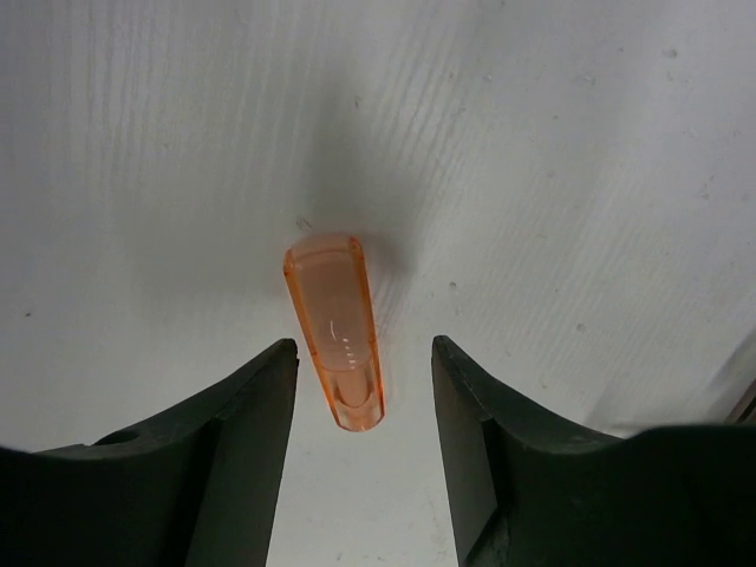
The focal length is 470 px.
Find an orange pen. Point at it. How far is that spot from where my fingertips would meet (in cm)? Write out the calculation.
Where the fingertips would meet: at (363, 347), depth ~ 14.9 cm
Orange pen: at (324, 266), depth ~ 15.1 cm
Ahead = object depth - fingertip depth = 15.1 - 14.9 = 0.2 cm
Right of the fingertips ~ -1.3 cm
Down from the fingertips ~ -2.6 cm
Total distance = sqrt(ahead**2 + right**2 + down**2) = sqrt(0.2**2 + (-1.3)**2 + (-2.6)**2) = 2.9 cm
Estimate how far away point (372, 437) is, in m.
0.208
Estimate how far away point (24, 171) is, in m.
0.135
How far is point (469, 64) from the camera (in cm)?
14.1
